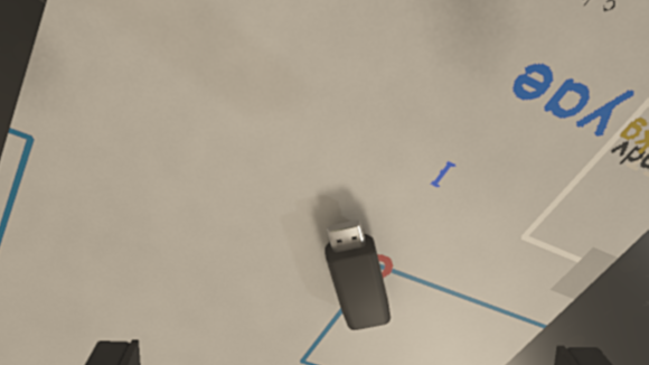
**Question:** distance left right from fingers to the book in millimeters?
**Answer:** left 6 mm

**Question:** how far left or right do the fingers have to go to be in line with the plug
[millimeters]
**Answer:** right 5 mm

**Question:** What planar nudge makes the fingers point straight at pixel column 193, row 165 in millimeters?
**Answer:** left 34 mm, then up 34 mm

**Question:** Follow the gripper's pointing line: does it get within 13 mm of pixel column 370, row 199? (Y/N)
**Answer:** N

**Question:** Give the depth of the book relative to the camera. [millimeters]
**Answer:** 120 mm

